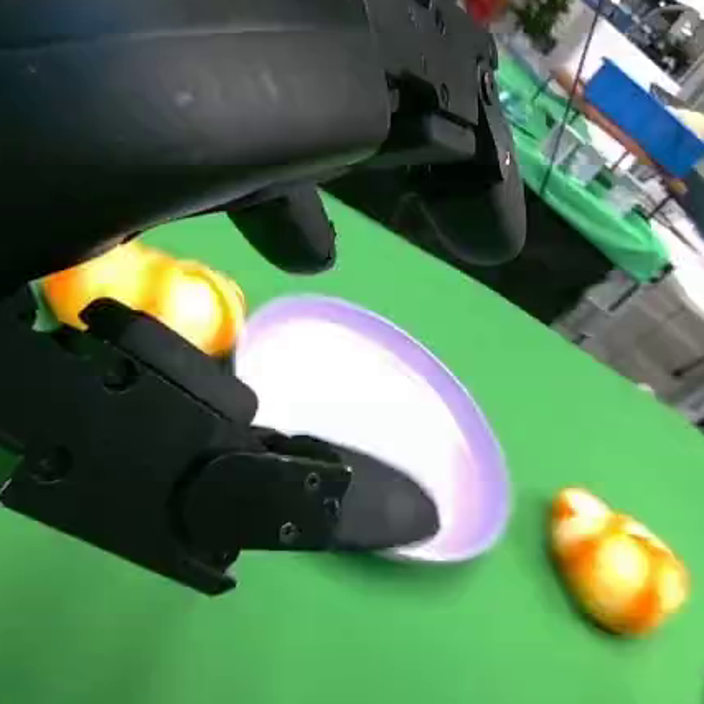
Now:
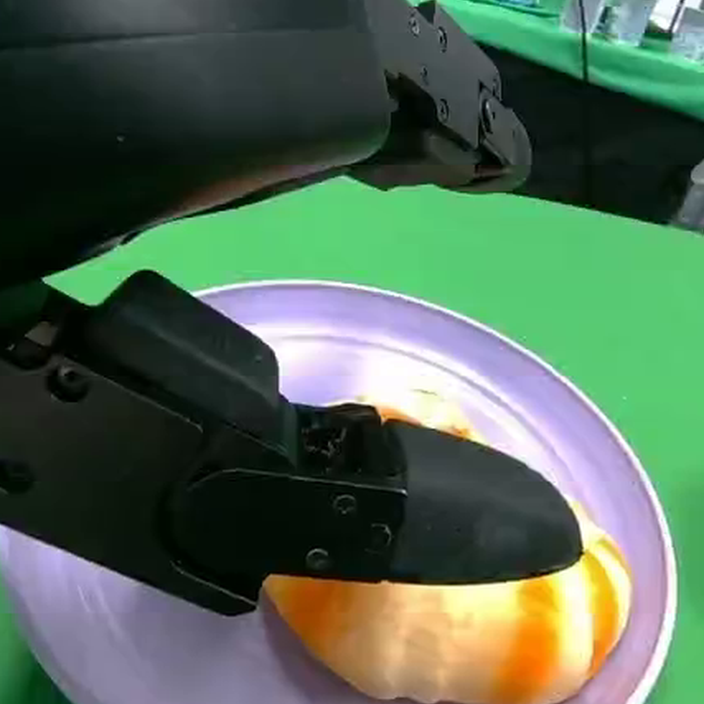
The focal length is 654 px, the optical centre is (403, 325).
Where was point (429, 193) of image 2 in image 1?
[418, 258]
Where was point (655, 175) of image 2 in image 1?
[560, 282]
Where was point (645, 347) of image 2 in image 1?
[522, 411]
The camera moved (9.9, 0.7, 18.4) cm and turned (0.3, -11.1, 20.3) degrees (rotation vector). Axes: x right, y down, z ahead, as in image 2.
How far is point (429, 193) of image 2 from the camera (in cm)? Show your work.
In image 1: (418, 258)
Lens distortion: small
Corrected for the turn = (418, 258) rotated by (-0.3, 11.1, -20.3) degrees = (520, 236)
Disparity in x = 520 - 429 = 91 px
Pixels from centre = 520 - 403 = 117 px
Depth = (focal length * move right - pixels from centre * move ahead) / disparity = (654 * 9.9 - 117 * 18.4) / 91 = (6474.6 - 2152.8) / 91 = 4321.8 / 91 = 47.5 cm
